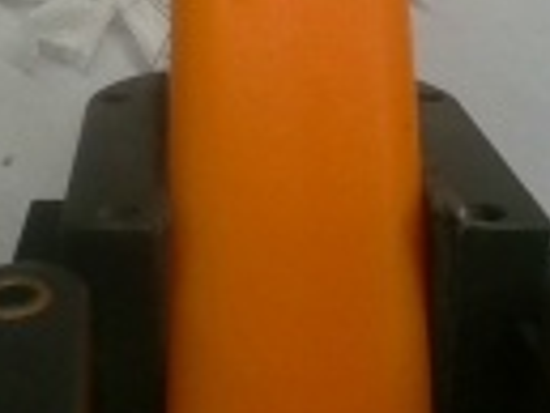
Need to know if the spot at (449, 87) is further from the camera than the spot at (483, 364). (yes/no)
yes
What's the z-distance of the spot at (249, 232) from the camera? Roughly is fine.
3 in
What depth does the camera see the spot at (168, 134) at? Roughly is fine.
4 in
